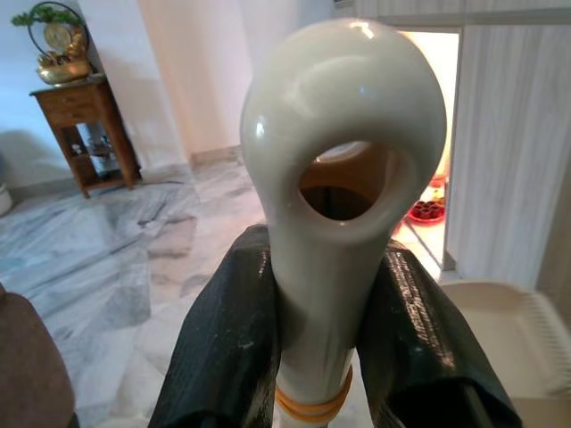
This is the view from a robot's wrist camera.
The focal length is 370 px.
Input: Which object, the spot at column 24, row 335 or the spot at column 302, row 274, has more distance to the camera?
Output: spot at column 24, row 335
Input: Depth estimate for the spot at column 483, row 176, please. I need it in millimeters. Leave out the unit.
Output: 910
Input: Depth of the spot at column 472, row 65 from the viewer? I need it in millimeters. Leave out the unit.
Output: 882
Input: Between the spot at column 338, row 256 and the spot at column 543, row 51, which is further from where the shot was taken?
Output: spot at column 543, row 51
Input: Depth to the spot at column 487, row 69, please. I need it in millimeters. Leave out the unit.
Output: 830
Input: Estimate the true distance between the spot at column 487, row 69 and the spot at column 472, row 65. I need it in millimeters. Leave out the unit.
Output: 62
